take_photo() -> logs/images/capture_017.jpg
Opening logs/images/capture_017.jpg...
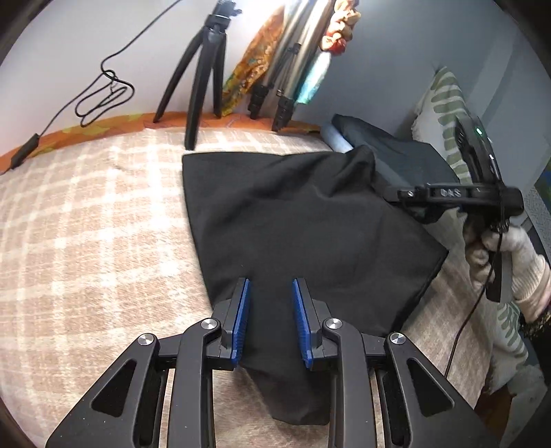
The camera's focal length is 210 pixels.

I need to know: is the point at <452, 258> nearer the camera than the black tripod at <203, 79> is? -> No
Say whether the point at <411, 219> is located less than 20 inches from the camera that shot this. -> Yes
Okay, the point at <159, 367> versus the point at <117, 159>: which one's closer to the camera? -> point at <159, 367>
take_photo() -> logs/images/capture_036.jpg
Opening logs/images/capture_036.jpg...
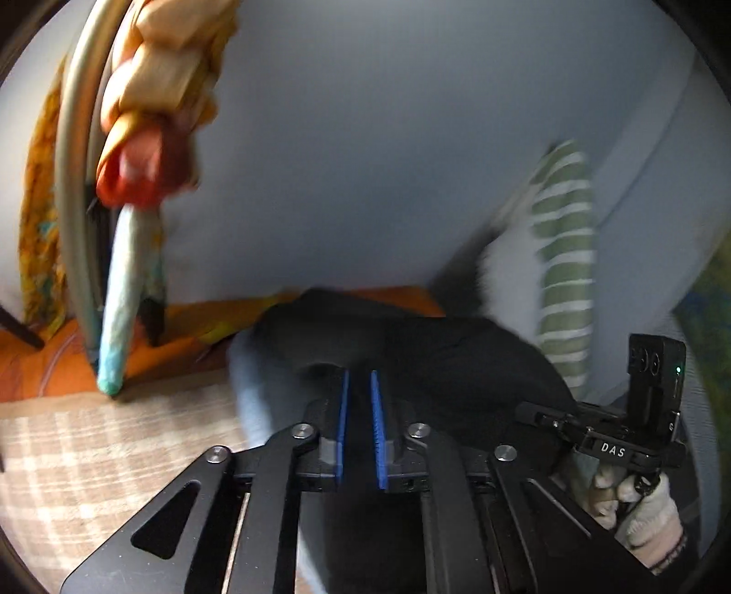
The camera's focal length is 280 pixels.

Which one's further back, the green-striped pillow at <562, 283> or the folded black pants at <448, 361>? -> green-striped pillow
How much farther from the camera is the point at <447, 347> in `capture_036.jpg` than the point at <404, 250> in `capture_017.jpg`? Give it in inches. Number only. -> 2.6
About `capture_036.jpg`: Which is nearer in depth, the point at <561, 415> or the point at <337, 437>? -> point at <337, 437>
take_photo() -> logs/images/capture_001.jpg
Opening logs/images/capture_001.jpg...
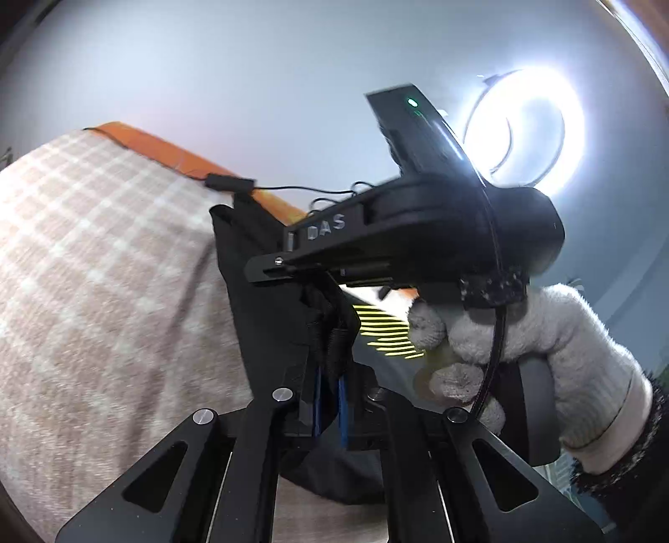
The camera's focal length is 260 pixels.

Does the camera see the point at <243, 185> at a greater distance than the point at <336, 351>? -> Yes
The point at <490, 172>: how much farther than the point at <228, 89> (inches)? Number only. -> 2.9
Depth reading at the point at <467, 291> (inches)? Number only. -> 3.7
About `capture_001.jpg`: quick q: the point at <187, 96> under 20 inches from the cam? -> Yes
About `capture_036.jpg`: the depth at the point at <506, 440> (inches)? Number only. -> 7.1
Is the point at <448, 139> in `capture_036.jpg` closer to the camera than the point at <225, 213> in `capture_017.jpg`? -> No
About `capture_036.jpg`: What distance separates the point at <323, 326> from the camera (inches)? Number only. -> 8.7
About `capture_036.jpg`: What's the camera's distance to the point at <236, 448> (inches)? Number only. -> 7.2
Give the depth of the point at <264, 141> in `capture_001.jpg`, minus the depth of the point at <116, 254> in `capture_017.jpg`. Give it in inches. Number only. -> 7.6
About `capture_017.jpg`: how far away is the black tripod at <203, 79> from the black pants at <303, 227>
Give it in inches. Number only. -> 7.9
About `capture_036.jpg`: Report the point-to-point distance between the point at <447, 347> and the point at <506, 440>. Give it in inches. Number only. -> 3.9
